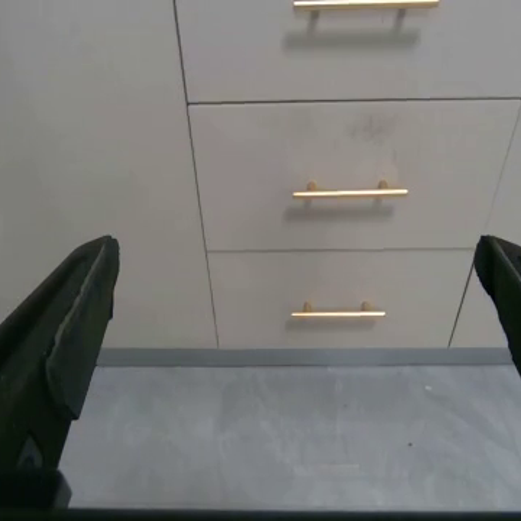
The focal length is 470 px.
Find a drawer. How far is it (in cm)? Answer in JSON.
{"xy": [423, 145], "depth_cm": 62.2}
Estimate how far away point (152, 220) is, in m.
0.704
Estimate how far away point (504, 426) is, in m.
0.808
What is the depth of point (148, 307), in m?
0.828
